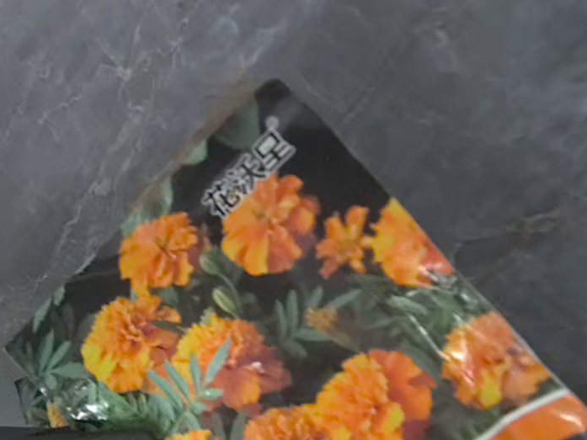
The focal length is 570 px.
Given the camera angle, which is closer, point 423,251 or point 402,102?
point 423,251

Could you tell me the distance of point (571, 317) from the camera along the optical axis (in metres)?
0.186

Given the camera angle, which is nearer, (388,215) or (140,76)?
(388,215)

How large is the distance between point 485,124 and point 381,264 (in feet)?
0.187

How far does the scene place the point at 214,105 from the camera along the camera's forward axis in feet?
0.774

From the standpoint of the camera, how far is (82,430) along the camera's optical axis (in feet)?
0.531

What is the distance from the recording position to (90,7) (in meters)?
0.267

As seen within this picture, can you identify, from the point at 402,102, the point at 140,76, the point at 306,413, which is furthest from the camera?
the point at 140,76

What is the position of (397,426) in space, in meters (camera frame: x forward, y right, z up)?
(0.163, 0.026, -0.051)

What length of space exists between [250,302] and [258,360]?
0.052 ft

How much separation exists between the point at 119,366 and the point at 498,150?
4.89 inches

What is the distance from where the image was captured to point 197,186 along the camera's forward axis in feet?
0.559

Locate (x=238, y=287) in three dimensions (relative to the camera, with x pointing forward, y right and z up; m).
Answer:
(0.167, -0.016, -0.018)

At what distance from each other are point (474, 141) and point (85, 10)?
177 mm

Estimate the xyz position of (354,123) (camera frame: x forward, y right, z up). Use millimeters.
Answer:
(214, 16, 29)

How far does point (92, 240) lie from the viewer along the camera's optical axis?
10.09 inches

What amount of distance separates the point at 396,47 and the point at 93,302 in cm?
12.2

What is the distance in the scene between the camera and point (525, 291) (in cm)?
19.0

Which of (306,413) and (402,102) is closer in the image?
(306,413)

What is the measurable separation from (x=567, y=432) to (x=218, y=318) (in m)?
0.086

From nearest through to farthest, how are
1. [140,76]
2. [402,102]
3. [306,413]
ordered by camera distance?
[306,413]
[402,102]
[140,76]

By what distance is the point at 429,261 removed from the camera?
6.49 inches

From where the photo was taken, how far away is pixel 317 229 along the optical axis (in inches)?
6.58
